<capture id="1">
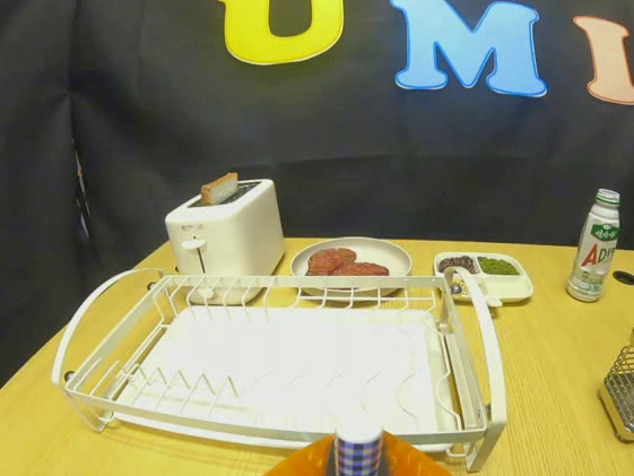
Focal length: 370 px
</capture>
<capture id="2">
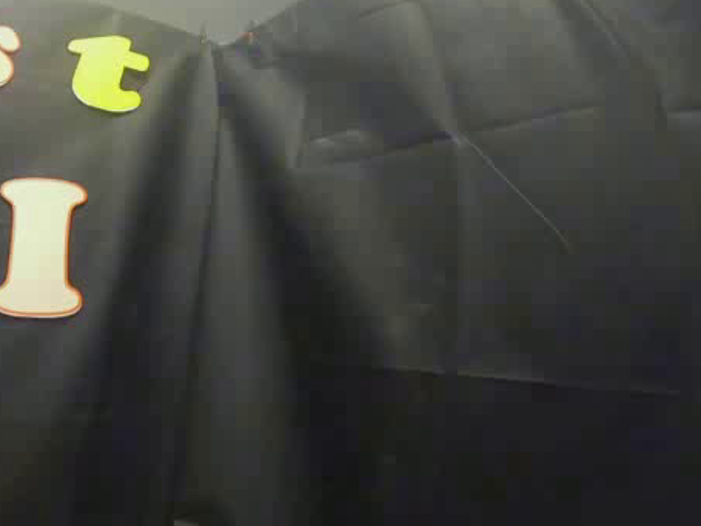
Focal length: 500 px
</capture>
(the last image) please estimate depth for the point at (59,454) From where the picture was taken, the point at (59,454) is about 721 mm away.
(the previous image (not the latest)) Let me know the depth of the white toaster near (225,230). The camera is separated from the white toaster near (225,230) by 489 mm.
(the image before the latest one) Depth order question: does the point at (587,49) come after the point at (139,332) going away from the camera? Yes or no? Yes
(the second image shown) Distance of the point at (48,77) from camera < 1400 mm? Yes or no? Yes
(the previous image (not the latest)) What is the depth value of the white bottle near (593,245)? The range from the camera to the white bottle near (593,245) is 438 mm.
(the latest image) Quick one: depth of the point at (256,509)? The distance between the lens and the point at (256,509) is 767 mm.
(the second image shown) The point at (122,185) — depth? The depth of the point at (122,185) is 990 mm.
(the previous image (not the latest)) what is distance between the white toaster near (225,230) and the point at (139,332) The estimated distance from the point at (139,332) to the white toaster near (225,230) is 206 mm.
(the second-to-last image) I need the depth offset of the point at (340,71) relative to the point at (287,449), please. Taking the point at (287,449) as the reference, the point at (340,71) is farther away by 459 mm.
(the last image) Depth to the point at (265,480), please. The distance between the lens and the point at (265,480) is 788 mm.
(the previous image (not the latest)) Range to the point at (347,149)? The point at (347,149) has a depth from the camera of 795 mm.
